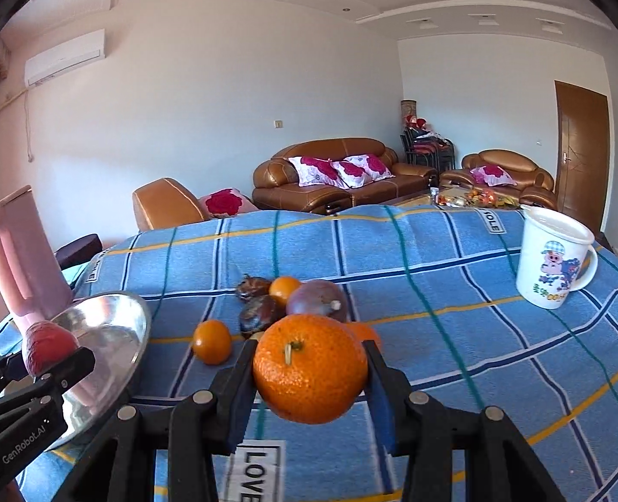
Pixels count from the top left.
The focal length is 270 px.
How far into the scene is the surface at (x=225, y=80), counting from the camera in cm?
approx. 216 cm

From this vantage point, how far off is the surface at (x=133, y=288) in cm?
approx. 32 cm

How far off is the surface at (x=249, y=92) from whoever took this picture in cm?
approx. 237 cm

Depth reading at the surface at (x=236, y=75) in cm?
approx. 221 cm

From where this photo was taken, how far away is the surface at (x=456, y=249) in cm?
approx. 31 cm

